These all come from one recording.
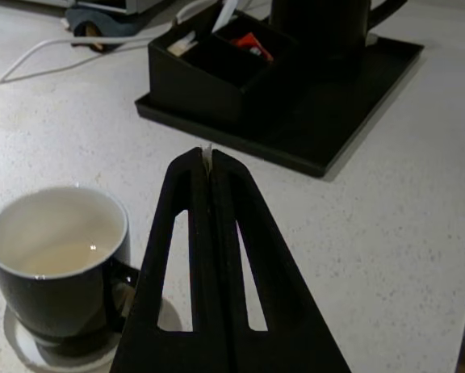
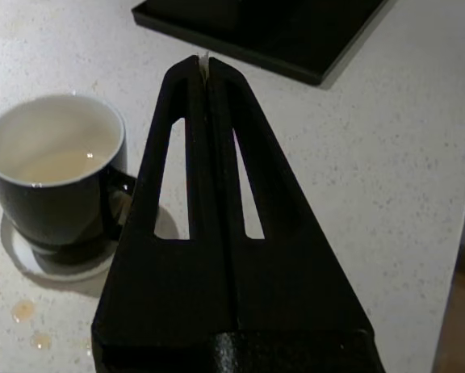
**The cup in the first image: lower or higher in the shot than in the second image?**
lower

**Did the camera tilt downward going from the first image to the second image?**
yes

